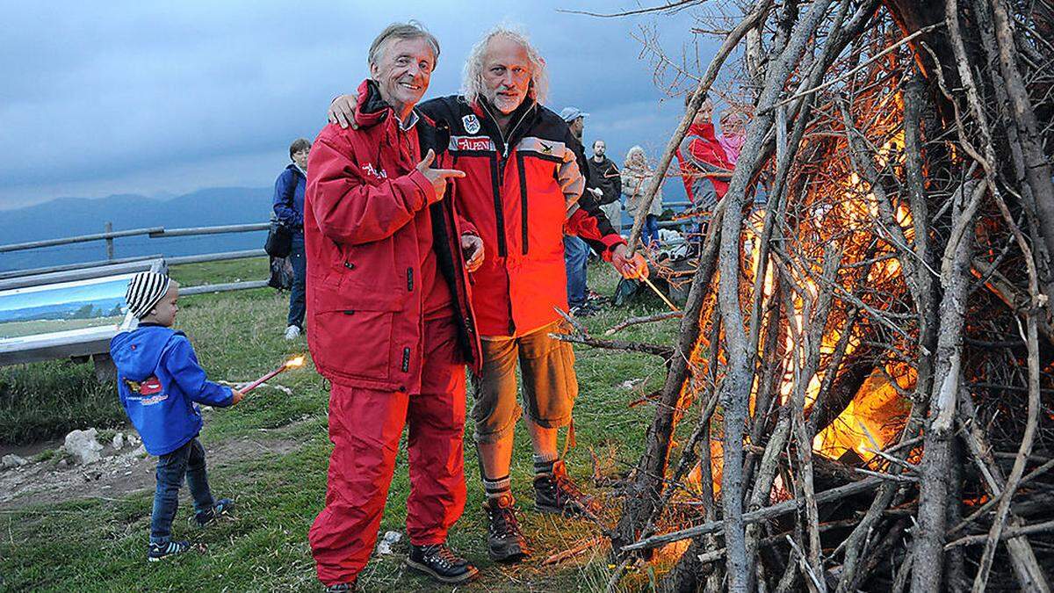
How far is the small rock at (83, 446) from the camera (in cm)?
623.8
